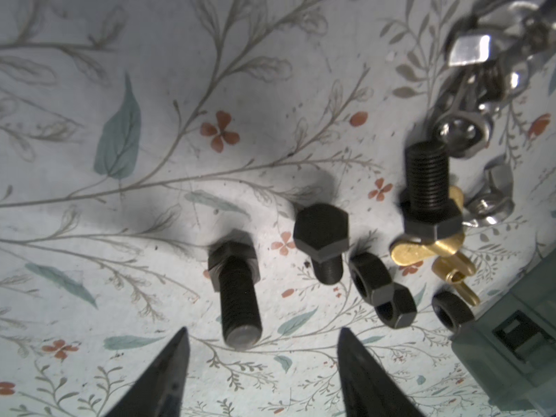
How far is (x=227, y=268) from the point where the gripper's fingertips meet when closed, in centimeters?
3.2

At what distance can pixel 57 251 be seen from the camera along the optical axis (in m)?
0.093

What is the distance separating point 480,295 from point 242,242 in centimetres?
21.1

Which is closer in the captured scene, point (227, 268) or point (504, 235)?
point (227, 268)

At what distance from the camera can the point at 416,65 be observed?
0.097m

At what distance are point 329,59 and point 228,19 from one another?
0.038 metres

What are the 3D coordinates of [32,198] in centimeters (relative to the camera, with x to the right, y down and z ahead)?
(-9.2, -0.4, 8.1)

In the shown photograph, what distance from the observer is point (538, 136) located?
5.23 inches

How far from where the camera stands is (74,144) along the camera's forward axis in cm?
7.7

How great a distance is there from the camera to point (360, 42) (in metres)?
0.087

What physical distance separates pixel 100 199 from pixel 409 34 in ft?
0.434

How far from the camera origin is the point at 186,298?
0.407 feet

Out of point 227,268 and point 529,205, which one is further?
point 529,205

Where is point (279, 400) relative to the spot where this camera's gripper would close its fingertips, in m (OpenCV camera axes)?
(0.008, 0.108, 0.115)

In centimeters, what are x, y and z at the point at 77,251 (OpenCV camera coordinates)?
(-8.7, 1.7, 9.5)

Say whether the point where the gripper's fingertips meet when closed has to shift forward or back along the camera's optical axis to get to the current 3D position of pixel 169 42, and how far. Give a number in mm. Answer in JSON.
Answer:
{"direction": "back", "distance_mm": 22}

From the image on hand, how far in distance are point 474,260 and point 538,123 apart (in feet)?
0.293

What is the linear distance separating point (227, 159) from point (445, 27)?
0.095m

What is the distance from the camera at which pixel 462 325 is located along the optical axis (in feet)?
0.557

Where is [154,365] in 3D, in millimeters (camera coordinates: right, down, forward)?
(-38, 46, 70)

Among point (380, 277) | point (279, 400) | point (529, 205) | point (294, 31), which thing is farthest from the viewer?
point (279, 400)

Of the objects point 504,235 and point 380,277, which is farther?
point 504,235

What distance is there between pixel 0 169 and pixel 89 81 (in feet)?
0.144

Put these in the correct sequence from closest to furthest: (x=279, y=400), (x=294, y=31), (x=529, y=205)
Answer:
1. (x=294, y=31)
2. (x=529, y=205)
3. (x=279, y=400)

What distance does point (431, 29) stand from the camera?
92mm

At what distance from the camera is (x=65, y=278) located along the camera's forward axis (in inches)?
3.94

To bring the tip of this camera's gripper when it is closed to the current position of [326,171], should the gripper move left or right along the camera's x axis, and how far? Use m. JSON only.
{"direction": "right", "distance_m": 0.029}
